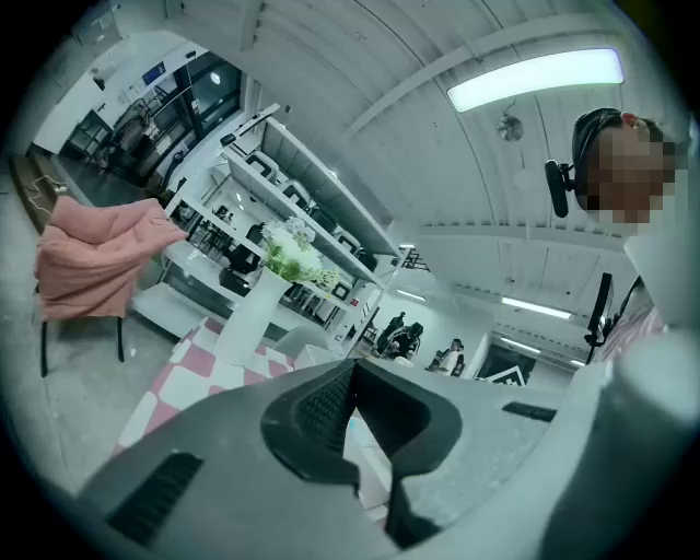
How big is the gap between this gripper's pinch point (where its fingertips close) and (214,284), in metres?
1.301

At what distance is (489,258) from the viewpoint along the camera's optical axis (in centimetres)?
241.9

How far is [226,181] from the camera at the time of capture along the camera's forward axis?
1.312 meters

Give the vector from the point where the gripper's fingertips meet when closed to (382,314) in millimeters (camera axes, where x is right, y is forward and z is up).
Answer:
(1163, 6179, -1410)

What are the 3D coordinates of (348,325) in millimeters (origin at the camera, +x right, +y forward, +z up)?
(-47, 1940, -584)

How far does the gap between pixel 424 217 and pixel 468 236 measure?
83.9 centimetres

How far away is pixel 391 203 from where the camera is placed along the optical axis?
99.09 inches

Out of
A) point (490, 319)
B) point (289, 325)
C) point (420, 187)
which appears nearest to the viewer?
point (289, 325)

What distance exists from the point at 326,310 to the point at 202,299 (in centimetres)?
372.5

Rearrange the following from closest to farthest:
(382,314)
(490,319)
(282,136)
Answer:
(282,136), (490,319), (382,314)

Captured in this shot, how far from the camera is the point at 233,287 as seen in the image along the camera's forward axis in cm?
109.9

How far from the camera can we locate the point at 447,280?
12.611ft

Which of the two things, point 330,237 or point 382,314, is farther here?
point 382,314

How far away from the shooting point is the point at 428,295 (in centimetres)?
540.8

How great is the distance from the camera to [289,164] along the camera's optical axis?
1449 millimetres

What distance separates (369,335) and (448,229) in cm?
486.1

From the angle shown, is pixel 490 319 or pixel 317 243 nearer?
pixel 317 243

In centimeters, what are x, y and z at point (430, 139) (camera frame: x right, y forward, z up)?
(87.7, 143.1, 154.9)

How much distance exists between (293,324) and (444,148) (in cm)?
255.0

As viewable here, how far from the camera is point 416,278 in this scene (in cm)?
538.7

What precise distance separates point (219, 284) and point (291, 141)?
50.21 inches

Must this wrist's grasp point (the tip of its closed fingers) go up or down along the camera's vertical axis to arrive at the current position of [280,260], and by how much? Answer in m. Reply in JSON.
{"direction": "up", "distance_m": 0.089}

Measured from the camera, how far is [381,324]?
240.31 inches

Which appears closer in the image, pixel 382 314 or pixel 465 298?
pixel 465 298

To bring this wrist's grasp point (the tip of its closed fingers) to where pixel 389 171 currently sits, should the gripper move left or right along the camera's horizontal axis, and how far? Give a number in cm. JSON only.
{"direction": "right", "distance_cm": 55.6}

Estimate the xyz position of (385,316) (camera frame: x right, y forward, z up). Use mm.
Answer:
(1272, 6140, -1517)

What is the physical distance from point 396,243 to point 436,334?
3.572m
